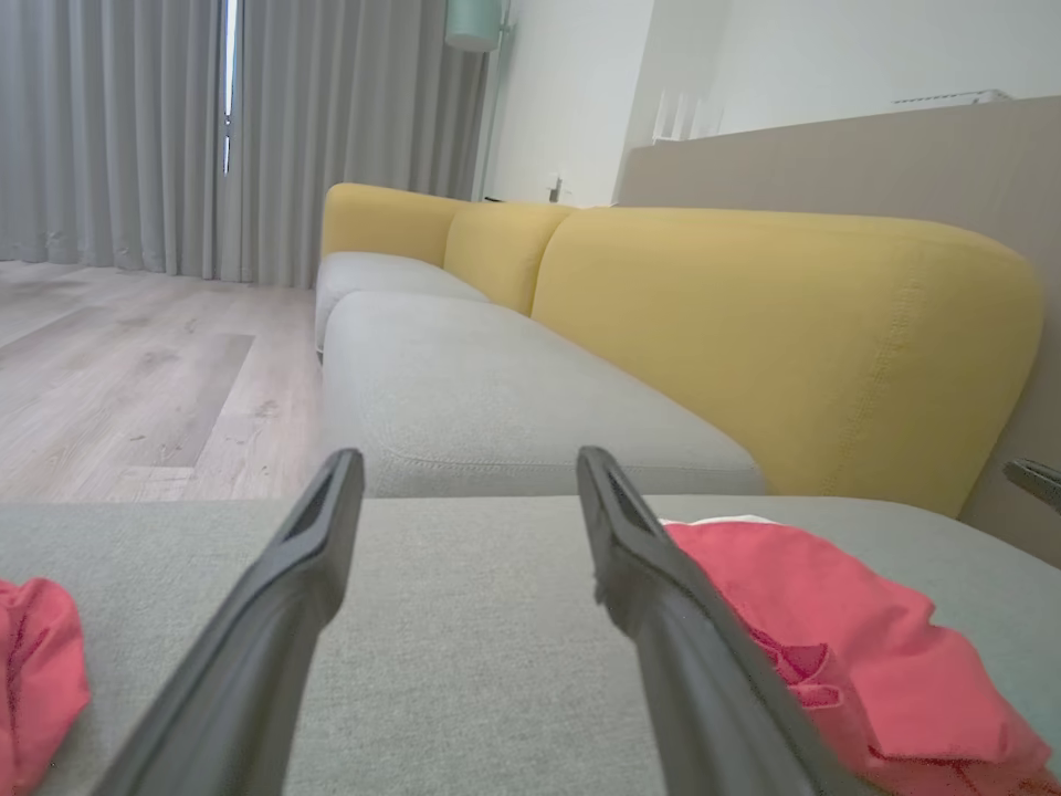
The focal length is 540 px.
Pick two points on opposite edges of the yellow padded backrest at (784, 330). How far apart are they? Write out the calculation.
True size ≈ 40.8 cm
Opposite edges: (766, 477), (799, 215)
Size in pixels = √((799 - 766)² + (477 - 215)²) = 264 px
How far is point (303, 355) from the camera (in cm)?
204.5
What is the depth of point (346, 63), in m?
3.09
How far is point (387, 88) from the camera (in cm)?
318.9
